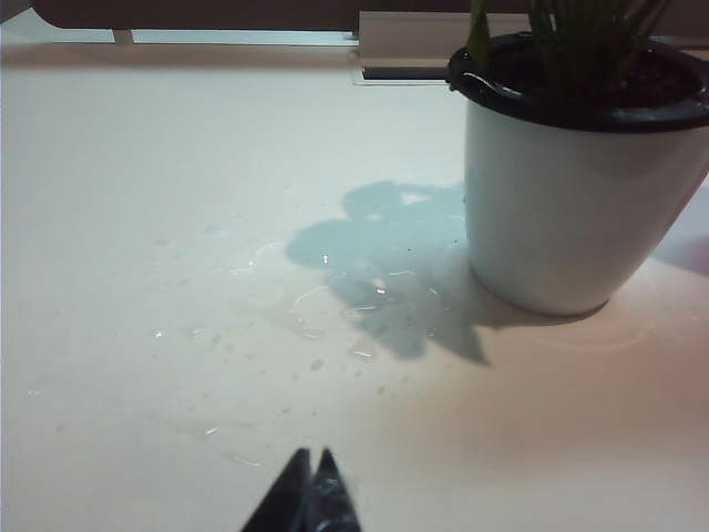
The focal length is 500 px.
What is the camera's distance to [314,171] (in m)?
0.429

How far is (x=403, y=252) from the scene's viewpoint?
13.52 inches

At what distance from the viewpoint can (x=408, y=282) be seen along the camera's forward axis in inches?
12.57

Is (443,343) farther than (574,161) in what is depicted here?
Yes

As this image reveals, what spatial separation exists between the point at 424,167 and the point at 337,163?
0.077 meters

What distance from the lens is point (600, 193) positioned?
0.223 meters

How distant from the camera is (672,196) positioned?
0.230 m

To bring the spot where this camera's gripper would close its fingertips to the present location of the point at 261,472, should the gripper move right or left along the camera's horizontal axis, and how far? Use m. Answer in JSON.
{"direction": "left", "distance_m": 0.035}

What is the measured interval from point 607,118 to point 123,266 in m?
0.284

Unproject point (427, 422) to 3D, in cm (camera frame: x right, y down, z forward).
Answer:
(3.0, 7.4, 23.9)

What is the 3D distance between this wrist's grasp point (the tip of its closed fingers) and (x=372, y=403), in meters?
0.156

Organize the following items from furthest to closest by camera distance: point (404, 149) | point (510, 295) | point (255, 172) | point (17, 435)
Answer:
point (404, 149)
point (255, 172)
point (510, 295)
point (17, 435)

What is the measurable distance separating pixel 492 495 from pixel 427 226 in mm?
200

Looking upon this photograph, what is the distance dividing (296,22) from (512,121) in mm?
557

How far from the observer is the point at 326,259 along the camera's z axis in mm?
334

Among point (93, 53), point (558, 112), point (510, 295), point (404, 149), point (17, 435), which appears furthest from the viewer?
point (93, 53)

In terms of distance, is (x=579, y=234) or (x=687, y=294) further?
(x=687, y=294)

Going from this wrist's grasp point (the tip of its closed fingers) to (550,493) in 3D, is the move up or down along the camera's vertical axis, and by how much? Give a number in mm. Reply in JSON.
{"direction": "down", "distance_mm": 58}

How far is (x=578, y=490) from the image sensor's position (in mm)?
216

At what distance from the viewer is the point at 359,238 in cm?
35.5

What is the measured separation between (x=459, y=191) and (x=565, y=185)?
18.8 cm

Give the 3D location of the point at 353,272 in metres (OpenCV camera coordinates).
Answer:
(-0.006, 0.003, 0.326)

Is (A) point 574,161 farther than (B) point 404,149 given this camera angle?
No

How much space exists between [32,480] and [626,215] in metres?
0.285

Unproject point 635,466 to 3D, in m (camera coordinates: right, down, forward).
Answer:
(0.121, 0.089, 0.226)

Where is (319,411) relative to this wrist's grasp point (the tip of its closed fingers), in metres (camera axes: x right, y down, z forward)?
(-0.012, 0.032, 0.148)

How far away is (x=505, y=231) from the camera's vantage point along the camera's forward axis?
0.863ft
